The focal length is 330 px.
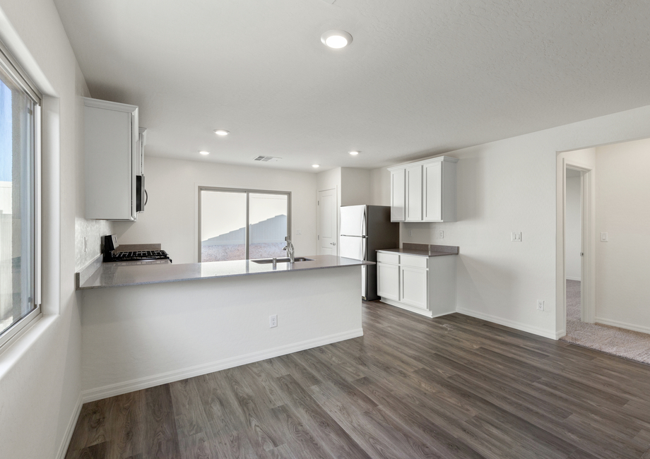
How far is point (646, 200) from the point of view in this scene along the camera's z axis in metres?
3.79

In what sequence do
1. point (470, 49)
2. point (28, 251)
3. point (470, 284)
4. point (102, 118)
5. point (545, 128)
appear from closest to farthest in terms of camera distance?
point (28, 251), point (470, 49), point (102, 118), point (545, 128), point (470, 284)

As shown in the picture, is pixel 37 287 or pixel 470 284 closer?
pixel 37 287

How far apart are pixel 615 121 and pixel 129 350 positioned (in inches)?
182

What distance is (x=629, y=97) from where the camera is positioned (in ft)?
8.84

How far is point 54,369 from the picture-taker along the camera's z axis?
1612 millimetres

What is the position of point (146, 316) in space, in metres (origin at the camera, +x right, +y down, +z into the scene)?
(-1.36, 0.66, 2.54)

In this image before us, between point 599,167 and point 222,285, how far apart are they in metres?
4.69

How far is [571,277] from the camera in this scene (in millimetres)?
7301

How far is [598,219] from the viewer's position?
4.15 m

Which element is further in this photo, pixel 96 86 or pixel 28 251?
pixel 96 86

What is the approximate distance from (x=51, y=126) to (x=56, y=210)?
0.42 m

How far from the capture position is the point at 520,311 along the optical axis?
12.8 feet

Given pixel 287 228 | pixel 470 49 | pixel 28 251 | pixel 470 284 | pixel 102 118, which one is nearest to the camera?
pixel 28 251

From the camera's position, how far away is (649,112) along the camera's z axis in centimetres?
287

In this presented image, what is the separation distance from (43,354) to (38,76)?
1.23 meters

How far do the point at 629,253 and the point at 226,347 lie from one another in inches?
182

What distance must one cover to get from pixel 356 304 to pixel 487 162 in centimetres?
250

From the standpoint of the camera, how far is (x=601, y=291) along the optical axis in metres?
4.13

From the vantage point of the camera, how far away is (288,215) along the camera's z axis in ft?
21.0

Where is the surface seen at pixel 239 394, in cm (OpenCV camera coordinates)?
(-63, 121, 243)

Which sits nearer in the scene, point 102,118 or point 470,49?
point 470,49

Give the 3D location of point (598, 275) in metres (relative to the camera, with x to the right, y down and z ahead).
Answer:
(3.43, 0.58, 4.15)
